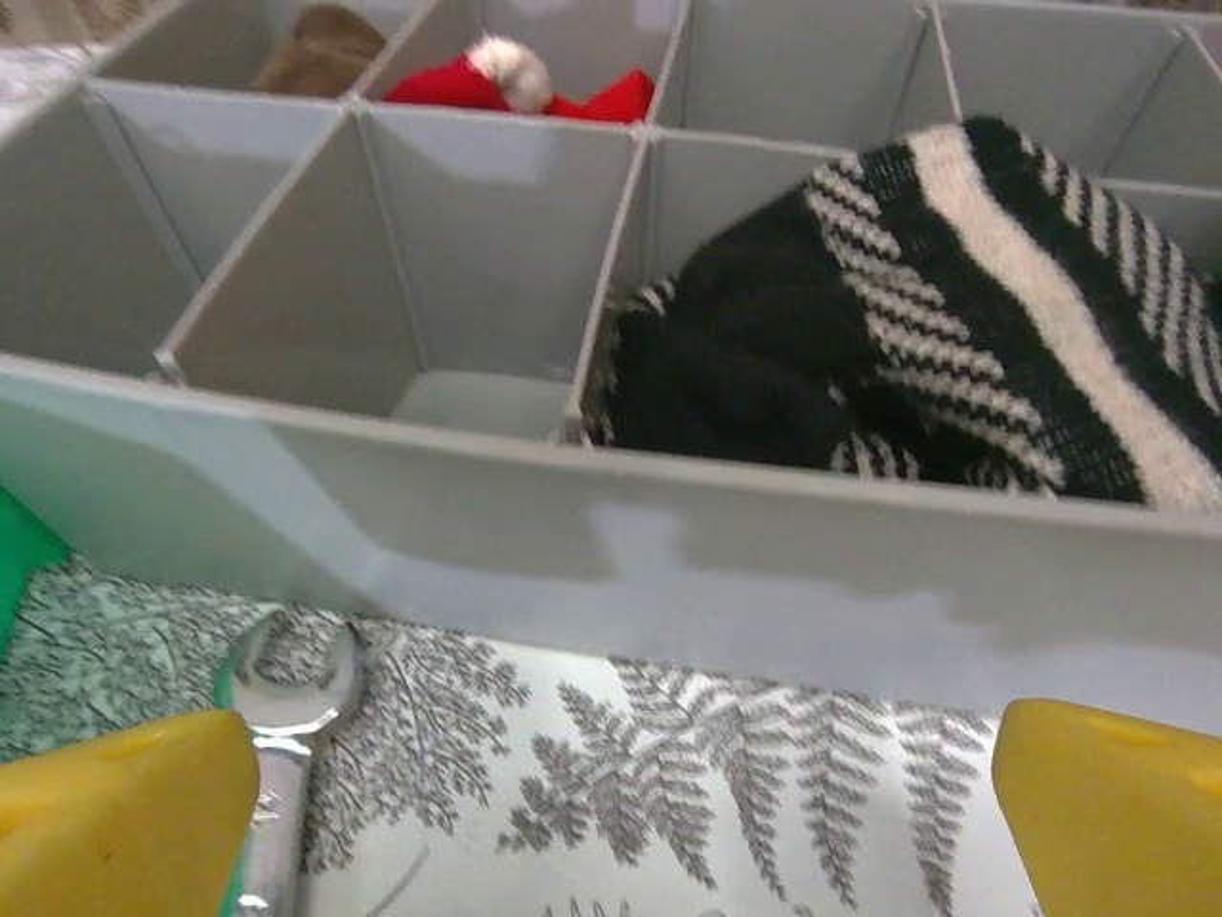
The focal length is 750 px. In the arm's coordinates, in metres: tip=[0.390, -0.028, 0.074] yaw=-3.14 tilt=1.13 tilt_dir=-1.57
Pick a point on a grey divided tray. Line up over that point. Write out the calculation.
Grey divided tray: at (631, 526)
Going straight down, the gripper lands at: (623, 850)
Error right in the picture: about 0.001 m
Error up in the picture: about 0.030 m
Picture right, in the arm's axes = (cos(yaw), sin(yaw)) = (cos(-3.14), sin(-3.14)) = (-1.000, -0.002)
Picture up, in the arm's axes = (-sin(yaw), cos(yaw)) = (0.002, -1.000)
Move = error right * picture right + error up * picture up = 0.001 * (-1.000, -0.002) + 0.030 * (0.002, -1.000) = (-0.001, -0.030) m
New position = tip + move = (0.390, -0.028) + (-0.001, -0.030) = (0.389, -0.058) m
Length of the move = sqrt((-0.001)^2 + (-0.030)^2) = 0.030 m
Lined up already (within 0.02 m)? 0.030 >= 0.02, so no
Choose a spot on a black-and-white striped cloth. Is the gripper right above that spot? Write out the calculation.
Black-and-white striped cloth: at (955, 308)
Going straight down, the gripper lands at: (623, 850)
Error right in the picture: about 0.049 m
Error up in the picture: about 0.054 m
Picture right, in the arm's axes = (cos(yaw), sin(yaw)) = (cos(-3.14), sin(-3.14)) = (-1.000, -0.002)
Picture up, in the arm's axes = (-sin(yaw), cos(yaw)) = (0.002, -1.000)
Move = error right * picture right + error up * picture up = 0.049 * (-1.000, -0.002) + 0.054 * (0.002, -1.000) = (-0.049, -0.054) m
New position = tip + move = (0.390, -0.028) + (-0.049, -0.054) = (0.341, -0.082) m
Length of the move = sqrt((-0.049)^2 + (-0.054)^2) = 0.073 m
Lined up (within 0.02 m)? 0.073 >= 0.02, so no
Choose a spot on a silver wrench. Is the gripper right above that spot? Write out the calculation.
Silver wrench: at (289, 717)
Going straight down, the gripper lands at: (623, 850)
Error right in the picture: about -0.068 m
Error up in the picture: about 0.024 m
Picture right, in the arm's axes = (cos(yaw), sin(yaw)) = (cos(-3.14), sin(-3.14)) = (-1.000, -0.002)
Picture up, in the arm's axes = (-sin(yaw), cos(yaw)) = (0.002, -1.000)
Move = error right * picture right + error up * picture up = -0.068 * (-1.000, -0.002) + 0.024 * (0.002, -1.000) = (0.068, -0.024) m
New position = tip + move = (0.390, -0.028) + (0.068, -0.024) = (0.458, -0.052) m
Length of the move = sqrt(0.068^2 + (-0.024)^2) = 0.072 m
Lined up (within 0.02 m)? 0.072 >= 0.02, so no
